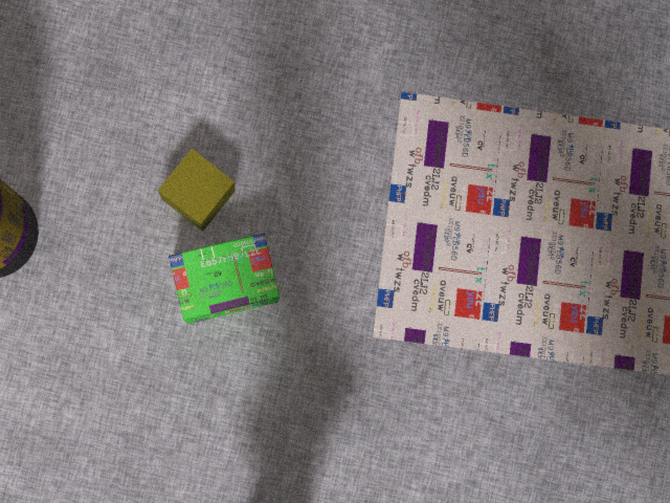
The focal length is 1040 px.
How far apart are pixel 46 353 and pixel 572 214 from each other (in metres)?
0.452

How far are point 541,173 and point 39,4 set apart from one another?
448 millimetres

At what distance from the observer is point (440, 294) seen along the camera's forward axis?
870 mm

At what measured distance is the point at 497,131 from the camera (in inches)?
35.11

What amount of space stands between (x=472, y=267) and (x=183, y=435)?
275 mm

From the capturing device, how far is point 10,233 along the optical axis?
758mm

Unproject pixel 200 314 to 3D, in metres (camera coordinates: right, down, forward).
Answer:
(-0.103, 0.048, 0.796)

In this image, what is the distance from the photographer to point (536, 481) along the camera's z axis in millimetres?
858

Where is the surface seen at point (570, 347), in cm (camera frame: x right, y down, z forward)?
(19.6, 8.0, 87.4)

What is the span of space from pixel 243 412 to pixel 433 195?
24.0 cm

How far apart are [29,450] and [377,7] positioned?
18.38 inches

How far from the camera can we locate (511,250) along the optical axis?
2.887ft

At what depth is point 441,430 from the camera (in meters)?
0.857

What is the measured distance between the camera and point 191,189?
0.820 m

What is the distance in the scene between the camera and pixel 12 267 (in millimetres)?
824

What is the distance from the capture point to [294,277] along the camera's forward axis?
2.828 ft

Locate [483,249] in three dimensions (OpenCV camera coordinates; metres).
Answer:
(0.124, -0.001, 0.878)
